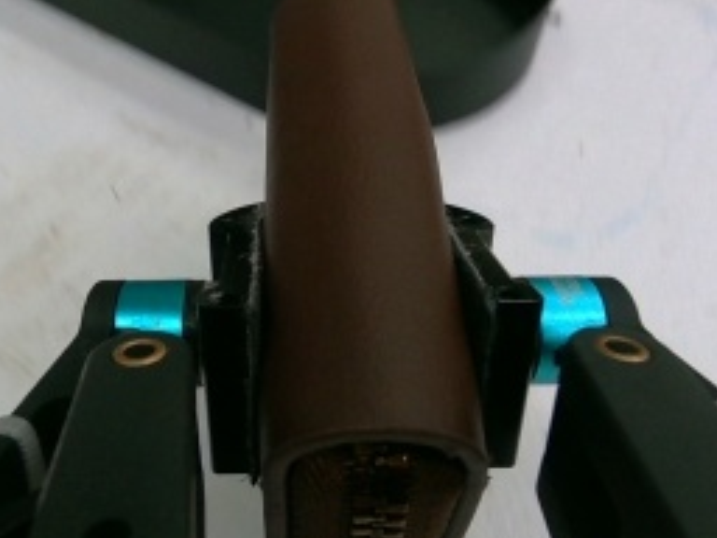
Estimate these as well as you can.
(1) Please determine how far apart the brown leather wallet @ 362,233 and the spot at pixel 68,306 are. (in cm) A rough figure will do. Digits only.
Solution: 13
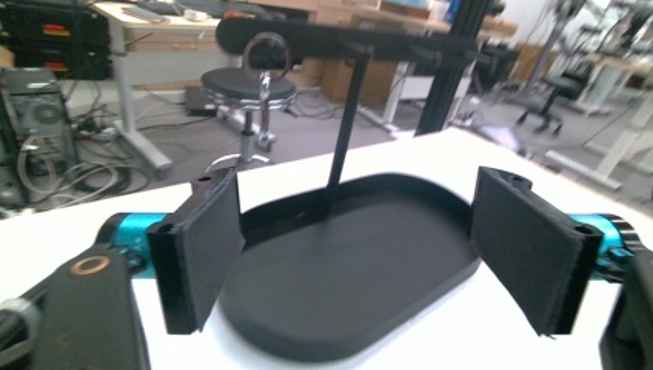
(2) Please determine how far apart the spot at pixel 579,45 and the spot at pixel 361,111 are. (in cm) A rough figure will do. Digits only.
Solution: 308
